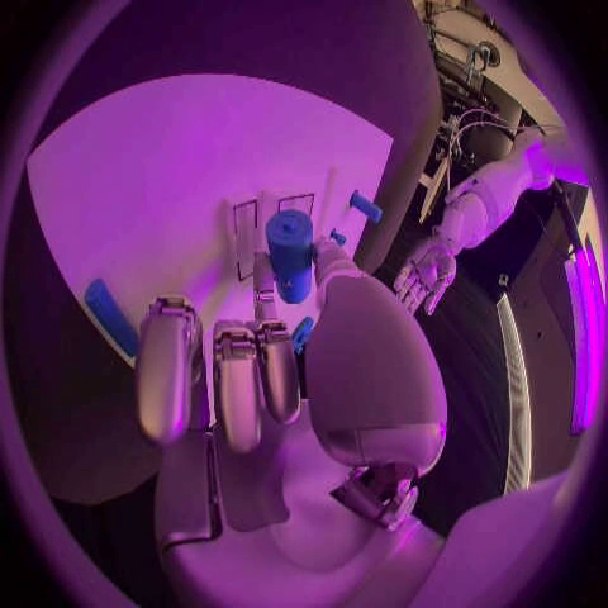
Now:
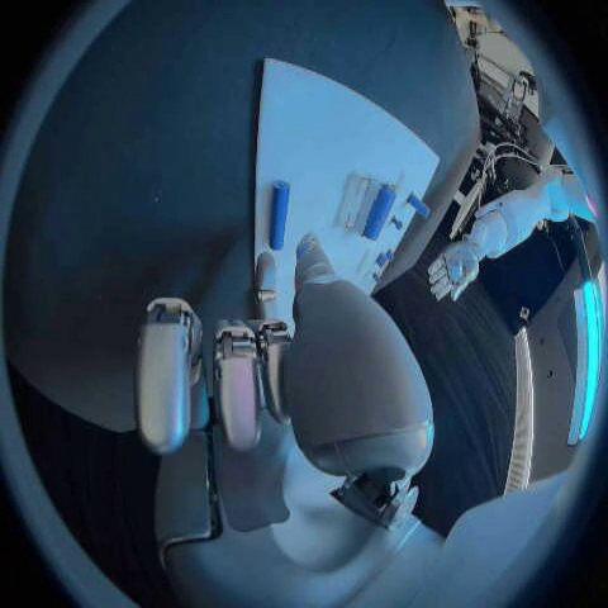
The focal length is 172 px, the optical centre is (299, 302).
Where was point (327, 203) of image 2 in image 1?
[195, 261]
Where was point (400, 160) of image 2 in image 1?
[324, 150]
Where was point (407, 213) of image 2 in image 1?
[357, 217]
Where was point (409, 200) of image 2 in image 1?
[353, 202]
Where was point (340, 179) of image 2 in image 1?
[201, 220]
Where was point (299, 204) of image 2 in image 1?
[148, 285]
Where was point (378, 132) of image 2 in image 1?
[258, 118]
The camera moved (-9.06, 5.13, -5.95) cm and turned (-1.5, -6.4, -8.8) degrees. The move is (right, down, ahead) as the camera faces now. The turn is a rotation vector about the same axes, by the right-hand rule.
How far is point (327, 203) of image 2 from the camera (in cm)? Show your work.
Same point in image 1: (195, 261)
Lens distortion: too large to triangulate
Depth ≈ 17.9 cm
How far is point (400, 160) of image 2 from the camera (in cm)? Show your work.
Same point in image 1: (324, 150)
Lens distortion: too large to triangulate
Depth ≈ 19.3 cm
